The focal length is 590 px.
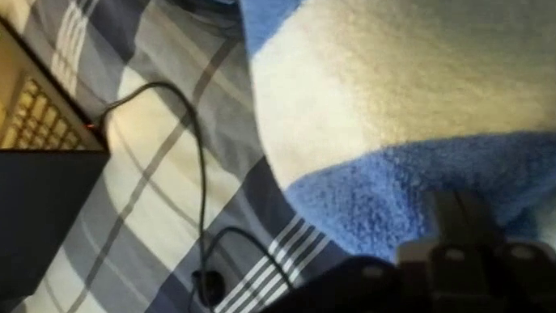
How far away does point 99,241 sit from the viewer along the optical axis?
28.12 inches

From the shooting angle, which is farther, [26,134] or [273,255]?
[26,134]

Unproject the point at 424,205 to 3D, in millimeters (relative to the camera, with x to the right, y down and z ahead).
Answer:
(40, 13, 160)

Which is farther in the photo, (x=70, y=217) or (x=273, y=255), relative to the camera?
(x=70, y=217)

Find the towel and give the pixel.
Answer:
[460, 50]

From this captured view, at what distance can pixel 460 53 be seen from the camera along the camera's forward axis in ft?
0.54

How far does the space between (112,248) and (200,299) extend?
5.40 inches

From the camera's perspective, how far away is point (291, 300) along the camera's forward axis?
111 mm

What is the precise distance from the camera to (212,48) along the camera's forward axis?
0.50m

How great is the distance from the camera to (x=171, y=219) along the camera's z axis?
0.62m

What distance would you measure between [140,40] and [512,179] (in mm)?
447

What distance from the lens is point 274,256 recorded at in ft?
1.81

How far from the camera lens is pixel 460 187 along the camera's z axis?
16.0 cm

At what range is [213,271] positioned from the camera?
2.000ft

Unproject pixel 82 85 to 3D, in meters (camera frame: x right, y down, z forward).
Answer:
(-0.198, -0.073, 0.639)

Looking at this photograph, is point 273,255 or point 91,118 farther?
point 91,118

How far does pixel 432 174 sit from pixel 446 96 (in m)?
0.02

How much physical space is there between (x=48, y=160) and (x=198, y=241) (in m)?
0.17
